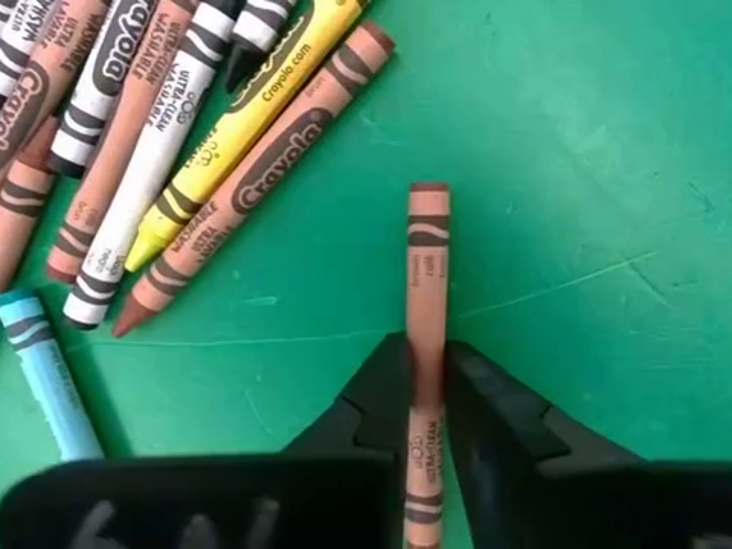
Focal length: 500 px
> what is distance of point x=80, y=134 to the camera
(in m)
0.114 metres
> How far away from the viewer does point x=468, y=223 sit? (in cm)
10.9 centimetres
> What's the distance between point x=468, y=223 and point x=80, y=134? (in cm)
8.9 centimetres
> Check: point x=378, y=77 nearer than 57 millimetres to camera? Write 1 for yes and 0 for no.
0
